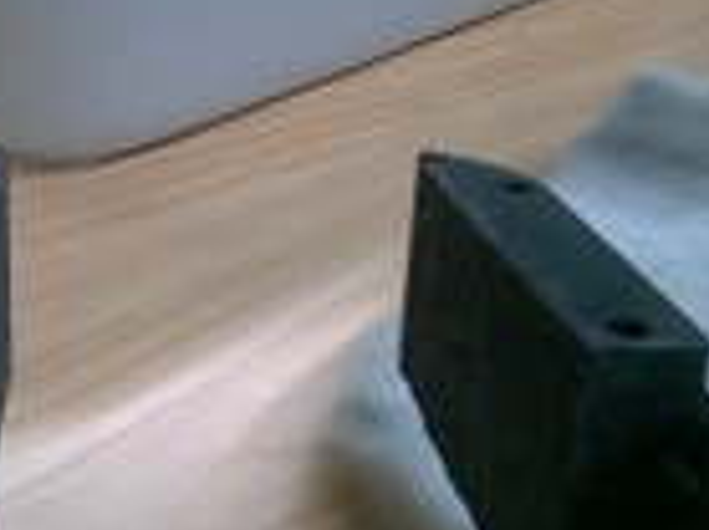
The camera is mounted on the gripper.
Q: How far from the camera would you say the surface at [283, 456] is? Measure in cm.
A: ~15.9 cm.
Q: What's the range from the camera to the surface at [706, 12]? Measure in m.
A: ~0.298 m.
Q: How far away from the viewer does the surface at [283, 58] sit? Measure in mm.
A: ~198 mm.
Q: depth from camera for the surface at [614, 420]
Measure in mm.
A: ~80 mm.
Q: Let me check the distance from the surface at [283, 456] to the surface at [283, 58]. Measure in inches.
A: ~2.9 in.
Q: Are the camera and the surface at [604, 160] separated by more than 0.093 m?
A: Yep.
